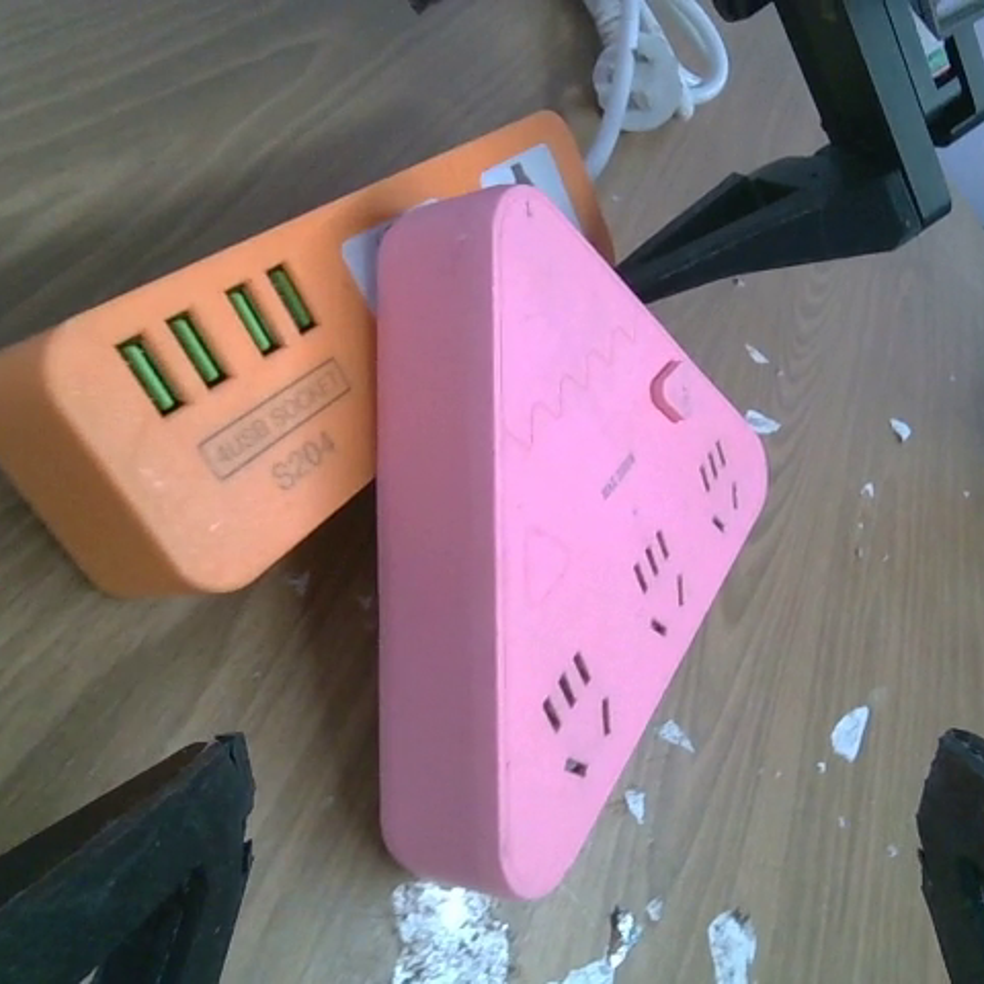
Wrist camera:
Prompt: Imagine looking back at the camera from the far side of the scene. Would the pink socket block at pixel [572, 482] be on your right or left compared to the orange socket?
Response: left

Prompt: In an unmirrored copy of the camera image, which side of the orange socket would the pink socket block at pixel [572, 482] appear on: right or left?
Response: right

